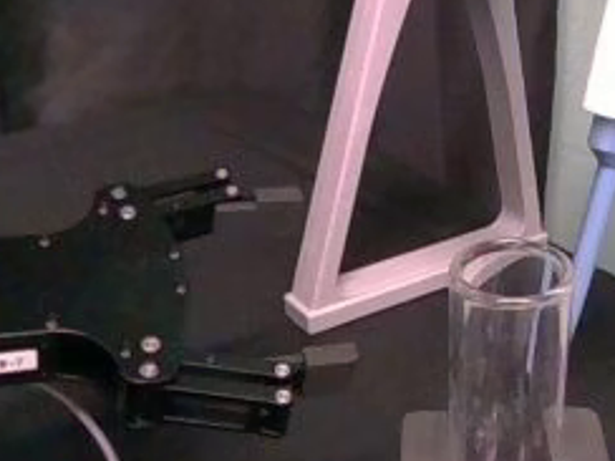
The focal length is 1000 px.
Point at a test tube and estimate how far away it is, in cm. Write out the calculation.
Pixel: (507, 283)
Edge pixels: (452, 440), (558, 440)
Size in pixels = 558 − 452 = 106 px
True size ≈ 1.5 cm
Depth = focal length × true size ÷ size in pixels = 1000 × 1.5 ÷ 106 = 14.2 cm
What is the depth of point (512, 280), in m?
0.143
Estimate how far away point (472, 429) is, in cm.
14.3
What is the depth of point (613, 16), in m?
0.326
